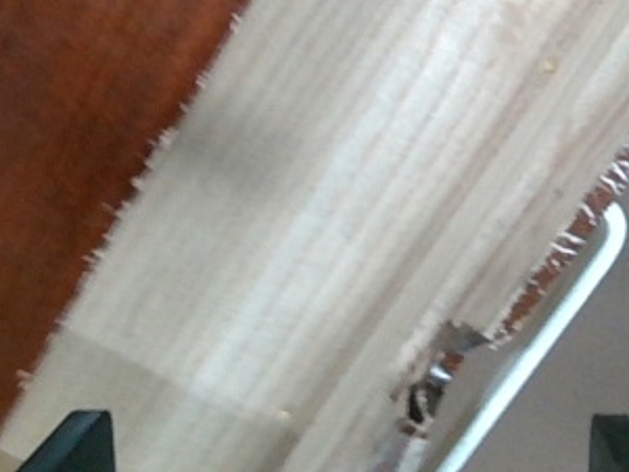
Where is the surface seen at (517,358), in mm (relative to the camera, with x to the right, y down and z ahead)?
(74, 44, 294)

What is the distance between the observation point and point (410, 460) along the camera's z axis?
11.12 inches

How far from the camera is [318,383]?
35.4cm

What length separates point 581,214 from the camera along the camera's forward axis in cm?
24.5

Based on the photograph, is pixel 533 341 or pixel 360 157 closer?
pixel 533 341

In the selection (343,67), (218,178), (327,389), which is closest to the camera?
(343,67)

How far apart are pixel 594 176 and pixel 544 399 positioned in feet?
0.89

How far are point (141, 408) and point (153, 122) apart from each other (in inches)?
7.00

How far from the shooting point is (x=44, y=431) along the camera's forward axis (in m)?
0.37

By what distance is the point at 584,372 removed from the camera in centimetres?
47.5

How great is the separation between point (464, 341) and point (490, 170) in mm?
68

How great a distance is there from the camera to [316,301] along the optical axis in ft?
1.12

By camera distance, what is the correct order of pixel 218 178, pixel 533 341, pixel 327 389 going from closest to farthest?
pixel 533 341, pixel 218 178, pixel 327 389

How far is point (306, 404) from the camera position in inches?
14.18

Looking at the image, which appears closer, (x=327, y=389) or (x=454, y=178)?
(x=454, y=178)

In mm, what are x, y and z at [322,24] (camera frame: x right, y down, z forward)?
(3, -80, 301)

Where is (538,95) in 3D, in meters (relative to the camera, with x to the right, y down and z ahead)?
(0.084, -0.053, 0.294)

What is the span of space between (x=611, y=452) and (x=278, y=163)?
0.20 m

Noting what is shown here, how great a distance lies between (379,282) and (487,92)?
8.9 centimetres

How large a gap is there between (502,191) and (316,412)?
0.13 metres

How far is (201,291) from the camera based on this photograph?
34.6 centimetres

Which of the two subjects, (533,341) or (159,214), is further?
(159,214)

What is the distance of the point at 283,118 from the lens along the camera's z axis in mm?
315
